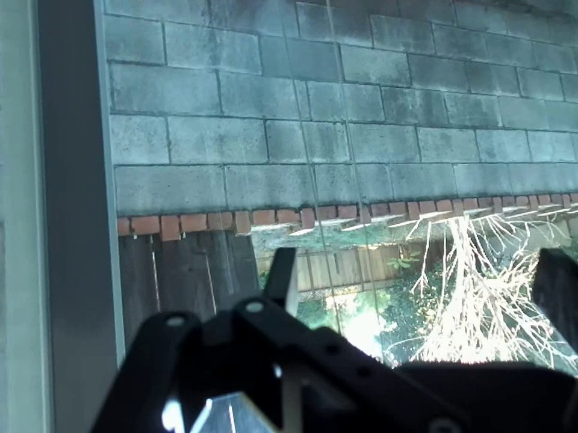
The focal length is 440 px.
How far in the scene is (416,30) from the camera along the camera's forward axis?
2.281 meters

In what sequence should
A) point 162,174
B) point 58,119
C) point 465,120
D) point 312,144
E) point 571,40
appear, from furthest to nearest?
point 571,40 → point 465,120 → point 312,144 → point 162,174 → point 58,119

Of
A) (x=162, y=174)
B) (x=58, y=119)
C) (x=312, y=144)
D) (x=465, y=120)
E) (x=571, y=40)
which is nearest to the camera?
(x=58, y=119)

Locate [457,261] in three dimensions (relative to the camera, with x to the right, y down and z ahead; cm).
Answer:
(90.0, 23.9, 228.0)

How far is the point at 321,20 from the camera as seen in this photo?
82.22 inches

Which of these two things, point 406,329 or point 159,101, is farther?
point 406,329

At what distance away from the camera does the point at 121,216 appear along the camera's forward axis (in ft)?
5.407

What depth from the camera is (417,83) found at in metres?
2.227

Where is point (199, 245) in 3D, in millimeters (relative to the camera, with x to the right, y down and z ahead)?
(-335, 111, 1717)

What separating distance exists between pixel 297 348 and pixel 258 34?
2.051 meters

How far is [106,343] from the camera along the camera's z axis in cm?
24.7

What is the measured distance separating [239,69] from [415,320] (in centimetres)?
143.6

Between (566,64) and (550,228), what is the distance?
3.520 feet

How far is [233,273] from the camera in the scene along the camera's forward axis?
1738 mm

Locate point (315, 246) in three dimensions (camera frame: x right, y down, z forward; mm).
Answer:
(122, 139, 2007)

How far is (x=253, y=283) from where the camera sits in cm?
175.8

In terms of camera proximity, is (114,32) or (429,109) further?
(429,109)

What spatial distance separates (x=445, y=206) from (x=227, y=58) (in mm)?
1235

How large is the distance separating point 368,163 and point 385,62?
0.550 m

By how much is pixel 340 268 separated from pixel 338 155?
1.715 feet

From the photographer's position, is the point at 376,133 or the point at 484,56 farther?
the point at 484,56

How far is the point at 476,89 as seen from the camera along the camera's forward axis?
2.362 m

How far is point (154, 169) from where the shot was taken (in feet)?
5.623
